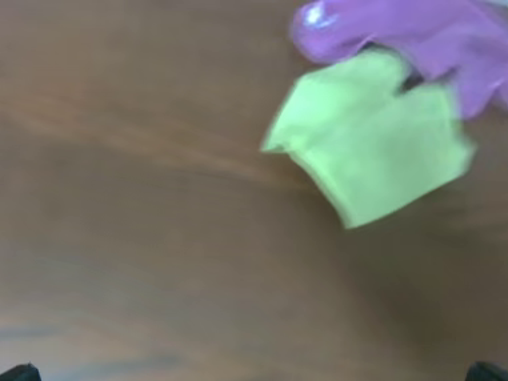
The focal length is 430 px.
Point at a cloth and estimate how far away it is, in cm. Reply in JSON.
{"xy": [379, 145], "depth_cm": 41.7}
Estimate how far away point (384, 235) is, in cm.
43.3
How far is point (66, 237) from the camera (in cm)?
39.3
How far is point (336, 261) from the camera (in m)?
0.417
